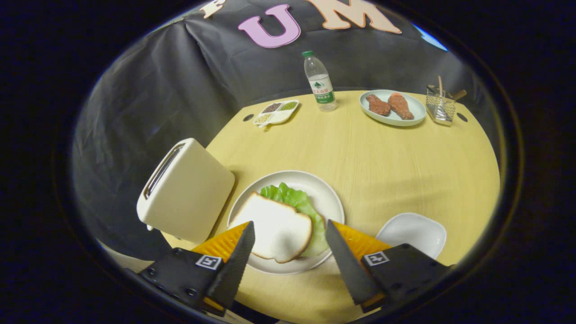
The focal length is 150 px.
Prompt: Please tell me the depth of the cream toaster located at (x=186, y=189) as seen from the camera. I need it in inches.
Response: ~8.8 in.

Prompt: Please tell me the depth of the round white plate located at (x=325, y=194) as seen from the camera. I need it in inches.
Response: ~9.8 in.

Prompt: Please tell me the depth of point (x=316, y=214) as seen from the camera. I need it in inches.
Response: ~8.4 in.

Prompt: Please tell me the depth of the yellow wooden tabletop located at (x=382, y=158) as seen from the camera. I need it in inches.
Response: ~10.6 in.

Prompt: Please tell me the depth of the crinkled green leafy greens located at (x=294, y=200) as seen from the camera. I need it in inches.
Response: ~9.5 in.

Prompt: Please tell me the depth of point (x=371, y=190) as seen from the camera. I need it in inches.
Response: ~9.4 in.

